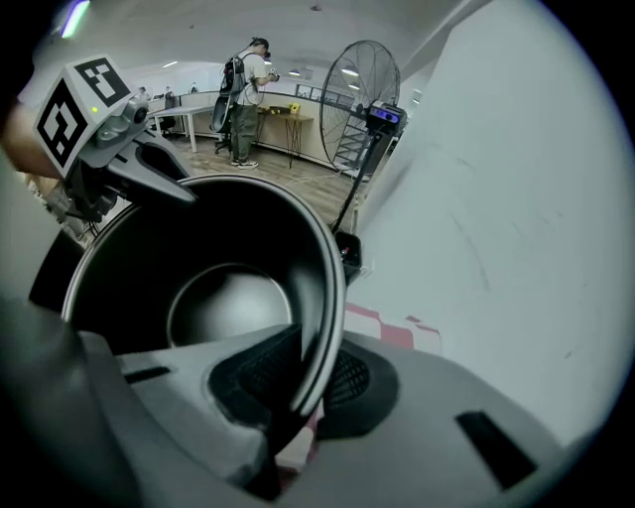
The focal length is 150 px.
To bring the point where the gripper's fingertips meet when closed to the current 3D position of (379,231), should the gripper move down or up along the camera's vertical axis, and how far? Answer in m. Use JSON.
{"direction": "up", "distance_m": 0.190}

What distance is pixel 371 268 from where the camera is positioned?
2.597ft

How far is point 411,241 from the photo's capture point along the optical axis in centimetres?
53.1

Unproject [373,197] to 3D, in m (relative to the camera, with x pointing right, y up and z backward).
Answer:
(0.557, 0.503, -1.243)

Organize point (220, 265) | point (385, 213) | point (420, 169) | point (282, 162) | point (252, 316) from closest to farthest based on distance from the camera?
point (252, 316)
point (220, 265)
point (420, 169)
point (385, 213)
point (282, 162)

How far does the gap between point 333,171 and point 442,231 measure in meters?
2.315

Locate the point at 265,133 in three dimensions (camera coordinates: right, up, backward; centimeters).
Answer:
(-73.1, 191.5, -194.7)

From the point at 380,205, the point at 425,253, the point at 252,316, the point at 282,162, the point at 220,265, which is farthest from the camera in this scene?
the point at 282,162

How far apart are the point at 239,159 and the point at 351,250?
1805 millimetres

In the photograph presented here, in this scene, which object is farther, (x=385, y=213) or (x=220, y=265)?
(x=385, y=213)

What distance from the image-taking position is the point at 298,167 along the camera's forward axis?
2084 mm

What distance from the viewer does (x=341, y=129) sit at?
74.67 inches

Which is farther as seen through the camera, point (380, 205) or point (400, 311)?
point (380, 205)

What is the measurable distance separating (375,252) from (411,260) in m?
0.330

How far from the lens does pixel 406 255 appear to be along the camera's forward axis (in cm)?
53.4

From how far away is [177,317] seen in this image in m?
0.143

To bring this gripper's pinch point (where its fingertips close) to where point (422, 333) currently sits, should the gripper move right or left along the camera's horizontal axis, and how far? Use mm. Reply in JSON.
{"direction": "right", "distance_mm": 251}

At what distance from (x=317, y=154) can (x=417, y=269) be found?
7.967ft

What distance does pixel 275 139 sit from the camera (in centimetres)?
202.1

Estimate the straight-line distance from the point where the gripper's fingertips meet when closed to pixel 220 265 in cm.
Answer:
13.7

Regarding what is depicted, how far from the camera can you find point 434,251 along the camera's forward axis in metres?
0.394

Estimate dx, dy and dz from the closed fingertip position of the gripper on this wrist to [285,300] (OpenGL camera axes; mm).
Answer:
(-22, 2, -53)

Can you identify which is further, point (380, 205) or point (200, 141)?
point (200, 141)

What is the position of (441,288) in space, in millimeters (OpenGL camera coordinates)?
(346, -92, -322)

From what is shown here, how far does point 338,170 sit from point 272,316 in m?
2.647

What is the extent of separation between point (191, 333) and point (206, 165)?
2.378 meters

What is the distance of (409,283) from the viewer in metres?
0.458
